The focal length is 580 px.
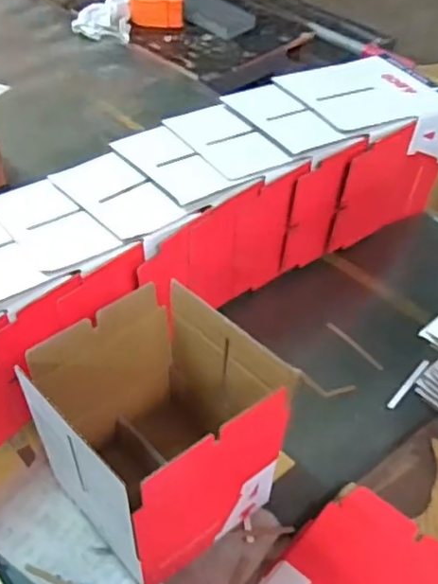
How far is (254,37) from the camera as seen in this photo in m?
1.416

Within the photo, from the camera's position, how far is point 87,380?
0.585 m

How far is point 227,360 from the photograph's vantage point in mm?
574

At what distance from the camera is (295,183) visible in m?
0.791

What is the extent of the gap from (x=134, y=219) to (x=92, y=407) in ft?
0.730

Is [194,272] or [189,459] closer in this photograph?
[189,459]

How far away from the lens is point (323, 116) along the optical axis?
833 mm

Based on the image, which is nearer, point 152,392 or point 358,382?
point 152,392

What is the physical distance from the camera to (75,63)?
4.473ft

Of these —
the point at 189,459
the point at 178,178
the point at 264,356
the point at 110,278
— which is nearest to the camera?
the point at 189,459

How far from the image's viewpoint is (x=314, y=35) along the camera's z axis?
144.5 cm

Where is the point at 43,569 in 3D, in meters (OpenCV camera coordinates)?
(-0.184, 0.294, 0.561)

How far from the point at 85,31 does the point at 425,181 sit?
87.7 cm

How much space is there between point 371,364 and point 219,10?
1058mm

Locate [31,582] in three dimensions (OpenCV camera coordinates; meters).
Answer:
(-0.195, 0.304, 0.551)

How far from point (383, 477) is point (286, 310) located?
0.261m

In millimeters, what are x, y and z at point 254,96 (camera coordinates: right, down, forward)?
(43, -261, 884)

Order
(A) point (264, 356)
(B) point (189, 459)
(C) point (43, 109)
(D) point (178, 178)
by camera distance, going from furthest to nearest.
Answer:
(C) point (43, 109) > (D) point (178, 178) > (A) point (264, 356) > (B) point (189, 459)

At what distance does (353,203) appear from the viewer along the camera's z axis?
2.860ft

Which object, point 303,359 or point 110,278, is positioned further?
point 303,359

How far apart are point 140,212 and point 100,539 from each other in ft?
1.221

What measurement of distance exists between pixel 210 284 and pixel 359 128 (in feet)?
0.868

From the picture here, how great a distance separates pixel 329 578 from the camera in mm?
557
